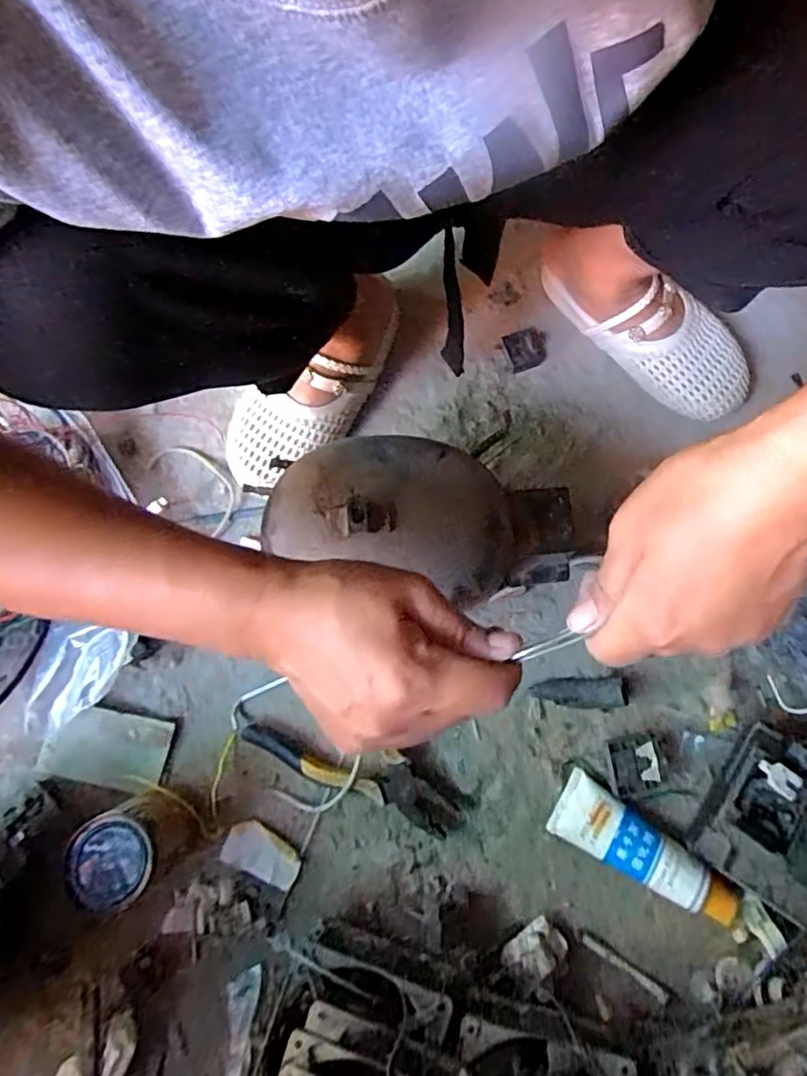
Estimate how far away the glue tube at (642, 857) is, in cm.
51.3
